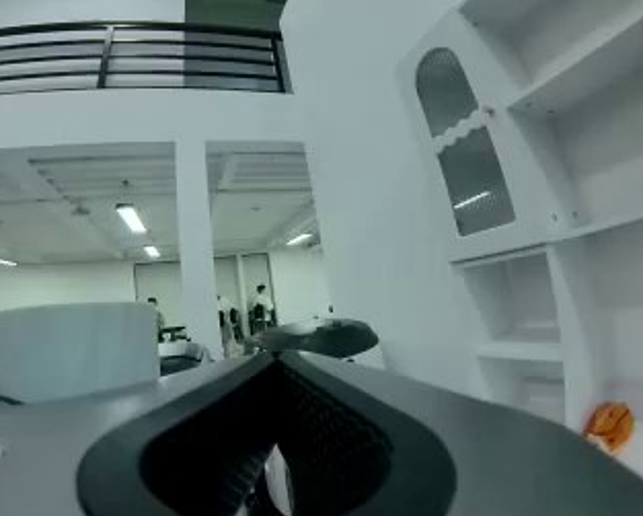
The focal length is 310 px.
Q: Determine the distance from the surface at (350, 255) to the surface at (278, 179). Round it. Answer in a sentence.
A: The surface at (278, 179) lies at a distance from the surface at (350, 255) of about 5 feet.
Q: Depth of the surface at (329, 206) from the viewer? Round it. Answer in a sentence.
A: The distance from the camera to the surface at (329, 206) is 6 feet.
Q: Depth reading at the surface at (350, 255)? Round it. Answer in a sentence.
A: In this image, the depth of the surface at (350, 255) is roughly 6 feet.
